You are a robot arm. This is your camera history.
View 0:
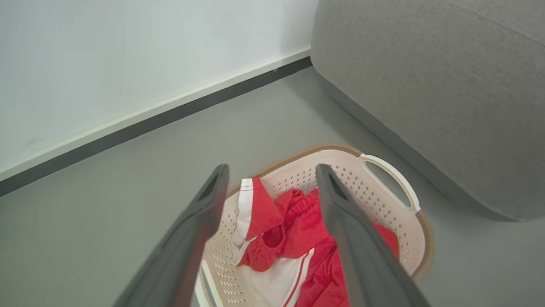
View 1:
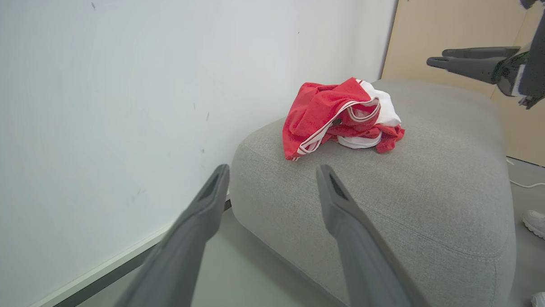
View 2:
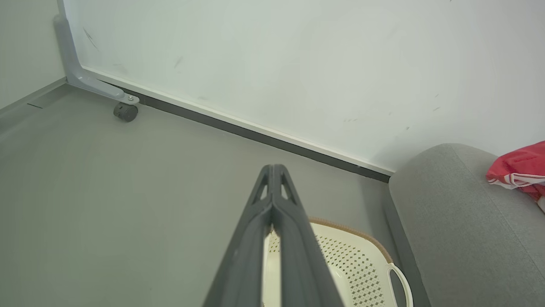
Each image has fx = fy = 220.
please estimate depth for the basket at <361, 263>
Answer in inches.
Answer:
20.2 in
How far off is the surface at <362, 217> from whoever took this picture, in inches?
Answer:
29.0 in
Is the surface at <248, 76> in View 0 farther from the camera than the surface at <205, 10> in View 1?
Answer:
Yep
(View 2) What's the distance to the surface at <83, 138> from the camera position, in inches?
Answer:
22.9 in
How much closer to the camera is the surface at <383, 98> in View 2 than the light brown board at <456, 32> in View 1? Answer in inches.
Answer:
19.2 in
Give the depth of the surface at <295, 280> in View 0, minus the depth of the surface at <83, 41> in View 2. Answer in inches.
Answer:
-11.0 in
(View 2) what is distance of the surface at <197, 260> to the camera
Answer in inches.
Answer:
18.7 in
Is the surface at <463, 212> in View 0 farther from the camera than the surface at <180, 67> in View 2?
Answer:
Nope
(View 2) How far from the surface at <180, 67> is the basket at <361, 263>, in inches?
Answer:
29.0 in
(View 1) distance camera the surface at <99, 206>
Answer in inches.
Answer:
18.1 in
